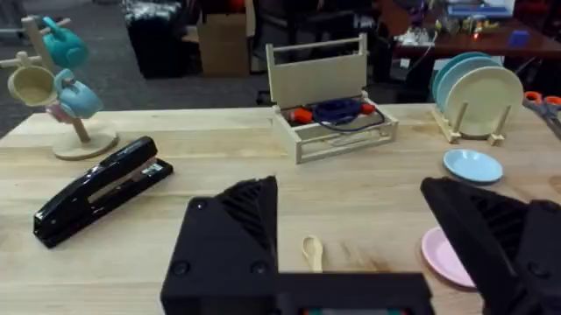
> How far does the camera sit from the point at (x=165, y=165)? Reply in plain English.
The image puts the point at (x=165, y=165) at a depth of 19.2 in.
> The point at (x=53, y=298) is how far from the camera? Reply in plain English.
The image puts the point at (x=53, y=298) at a depth of 12.8 in.
> What's the distance to the point at (x=73, y=171) from the camera position? Reply in plain English.
The image puts the point at (x=73, y=171) at a depth of 19.8 in.
> Estimate how far the point at (x=69, y=158) lies from the point at (x=53, y=298) in the physical scene. Reply in plain English.
The 3D distance between the point at (x=53, y=298) and the point at (x=69, y=158) comes to 10.7 in.
> Compute the depth of the point at (x=69, y=158) in camera coordinates. Reply in plain English.
Along the camera's viewing axis, the point at (x=69, y=158) is 20.7 in out.
> The point at (x=382, y=192) is how far from the camera? Reply in plain English.
The z-distance from the camera to the point at (x=382, y=192) is 17.6 in.
> How long would a straight line from the point at (x=73, y=171) to the point at (x=197, y=102) be? Reply in plain English.
Taking depth into account, the point at (x=73, y=171) and the point at (x=197, y=102) are 89.7 in apart.
